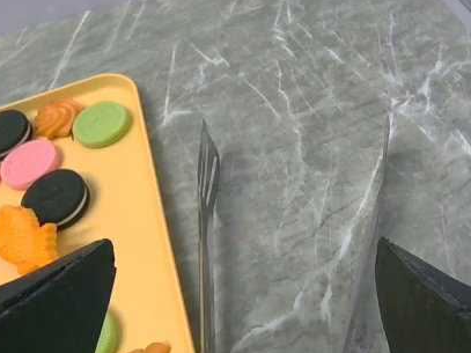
The distance separating the cookies from the fingertips is 25.7 centimetres.
